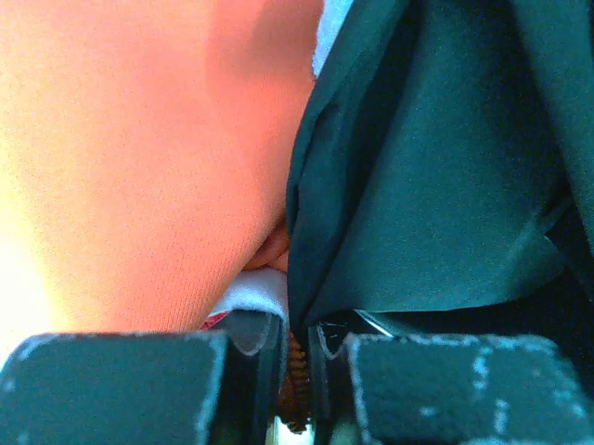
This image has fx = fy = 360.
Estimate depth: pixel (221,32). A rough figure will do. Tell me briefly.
Estimated at 13 cm.
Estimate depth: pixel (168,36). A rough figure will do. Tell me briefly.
Estimated at 13 cm.
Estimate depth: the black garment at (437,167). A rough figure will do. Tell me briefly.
Estimated at 12 cm.
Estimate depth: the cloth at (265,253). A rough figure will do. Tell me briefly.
Estimated at 12 cm.
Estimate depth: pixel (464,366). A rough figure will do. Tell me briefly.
Estimated at 3 cm.
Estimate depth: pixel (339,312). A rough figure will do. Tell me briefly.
Estimated at 10 cm.
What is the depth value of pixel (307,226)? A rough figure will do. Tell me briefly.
Looks like 11 cm.
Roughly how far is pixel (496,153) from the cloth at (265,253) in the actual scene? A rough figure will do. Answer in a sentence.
My estimate is 8 cm.
